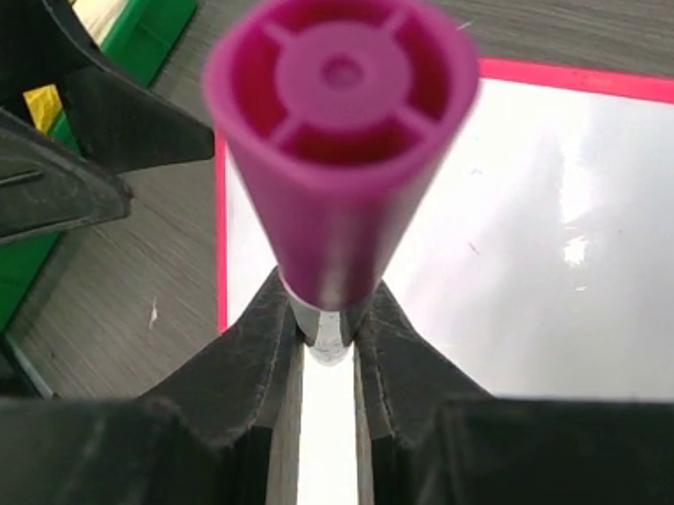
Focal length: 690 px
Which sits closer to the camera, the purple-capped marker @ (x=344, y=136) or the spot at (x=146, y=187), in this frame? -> purple-capped marker @ (x=344, y=136)
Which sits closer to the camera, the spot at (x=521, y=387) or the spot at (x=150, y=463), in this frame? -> spot at (x=150, y=463)
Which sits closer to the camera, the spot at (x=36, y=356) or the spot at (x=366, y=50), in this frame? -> spot at (x=366, y=50)
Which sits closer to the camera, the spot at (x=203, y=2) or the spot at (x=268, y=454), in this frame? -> spot at (x=268, y=454)
